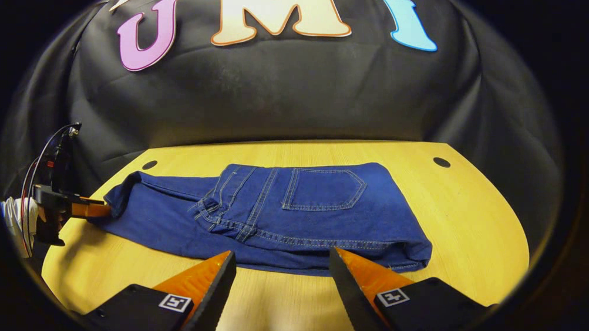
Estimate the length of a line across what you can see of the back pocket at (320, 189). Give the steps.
Physical size: about 12.2 cm
Edge pixels: (287, 188), (363, 191)
Apparent size = sqrt((363 - 287)^2 + (191 - 188)^2) = 76 px
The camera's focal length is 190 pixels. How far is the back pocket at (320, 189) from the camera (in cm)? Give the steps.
Depth = focal length * physical size / apparent size = 190 * 12.2 / 76 = 30.5 cm
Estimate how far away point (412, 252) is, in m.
0.180
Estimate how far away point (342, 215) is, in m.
0.243
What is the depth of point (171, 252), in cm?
23.6
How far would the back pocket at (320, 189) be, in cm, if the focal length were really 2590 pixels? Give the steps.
Depth = focal length * physical size / apparent size = 2590 * 12.2 / 76 = 415.8 cm
